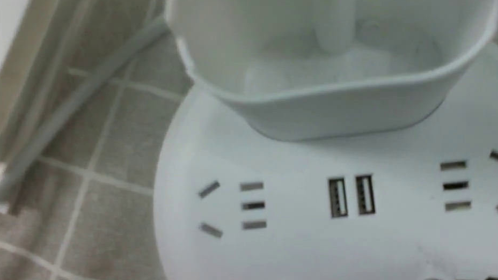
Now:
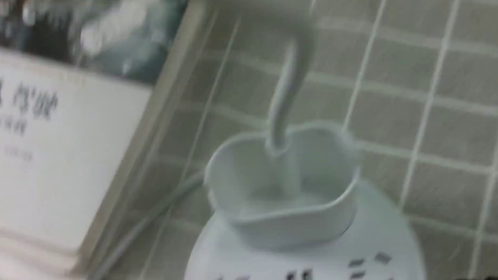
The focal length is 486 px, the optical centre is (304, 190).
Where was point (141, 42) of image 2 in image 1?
out of view
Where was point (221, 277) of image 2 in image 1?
[215, 181]
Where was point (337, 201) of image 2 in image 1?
[462, 61]
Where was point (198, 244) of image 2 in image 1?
[171, 127]
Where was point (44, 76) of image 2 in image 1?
out of view
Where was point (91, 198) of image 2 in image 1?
out of view
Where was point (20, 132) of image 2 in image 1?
out of view
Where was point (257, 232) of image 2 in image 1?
[275, 118]
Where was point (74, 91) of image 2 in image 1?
out of view
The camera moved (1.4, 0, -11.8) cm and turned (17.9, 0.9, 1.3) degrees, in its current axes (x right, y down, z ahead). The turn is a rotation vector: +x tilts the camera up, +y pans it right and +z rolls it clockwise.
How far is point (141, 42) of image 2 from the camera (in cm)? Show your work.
Same point in image 1: out of view, so can't triangulate
Estimated depth ≈ 31.2 cm
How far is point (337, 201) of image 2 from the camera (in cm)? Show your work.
Same point in image 1: (462, 61)
Lens distortion: small
Without the rotation = (462, 61) rotated by (-17.9, -0.9, -1.3) degrees = (447, 213)
Disparity in x = 447 - 337 = 110 px
Pixels from centre = 447 - 304 = 143 px
Depth = (focal length × move right - pixels from centre × move ahead) / disparity = (486 × 1.4 - 143 × (-11.8)) / 110 = (680.4 - (-1687.4)) / 110 = 2367.8 / 110 = 21.5 cm
